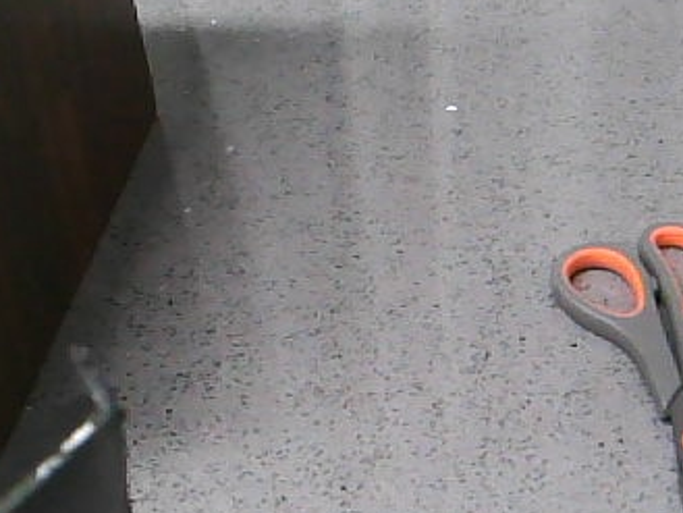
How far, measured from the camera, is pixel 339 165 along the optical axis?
19.95 inches

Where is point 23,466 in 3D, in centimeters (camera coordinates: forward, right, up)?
(9.8, -2.8, -1.9)

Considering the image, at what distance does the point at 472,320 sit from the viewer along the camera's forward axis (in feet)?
1.367

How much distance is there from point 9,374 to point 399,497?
5.79 inches

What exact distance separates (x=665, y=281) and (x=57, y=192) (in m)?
0.249

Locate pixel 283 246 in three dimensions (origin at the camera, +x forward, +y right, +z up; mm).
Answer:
(463, -26, 5)

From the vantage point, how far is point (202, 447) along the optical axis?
381mm

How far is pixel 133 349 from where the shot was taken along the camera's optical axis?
1.382 feet

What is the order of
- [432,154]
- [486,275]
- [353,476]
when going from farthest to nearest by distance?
[432,154], [486,275], [353,476]

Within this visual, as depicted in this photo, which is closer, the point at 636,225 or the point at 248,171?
the point at 636,225

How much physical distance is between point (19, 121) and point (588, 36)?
34.0cm

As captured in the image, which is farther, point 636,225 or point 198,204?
point 198,204

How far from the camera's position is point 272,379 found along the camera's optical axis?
1.322ft

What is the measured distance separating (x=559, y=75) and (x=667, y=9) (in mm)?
104

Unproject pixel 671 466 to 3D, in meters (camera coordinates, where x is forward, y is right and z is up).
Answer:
(0.354, 0.116, -0.074)

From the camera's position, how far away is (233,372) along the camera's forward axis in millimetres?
407

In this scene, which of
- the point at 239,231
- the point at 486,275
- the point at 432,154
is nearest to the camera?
the point at 486,275

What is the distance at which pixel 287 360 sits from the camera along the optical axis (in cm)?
41.0

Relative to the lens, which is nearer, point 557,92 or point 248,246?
point 248,246

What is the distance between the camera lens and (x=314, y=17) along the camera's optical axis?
2.053 ft

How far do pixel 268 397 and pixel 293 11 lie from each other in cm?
31.6

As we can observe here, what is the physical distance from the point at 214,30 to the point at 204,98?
78 millimetres

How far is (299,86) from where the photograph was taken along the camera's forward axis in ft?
1.857
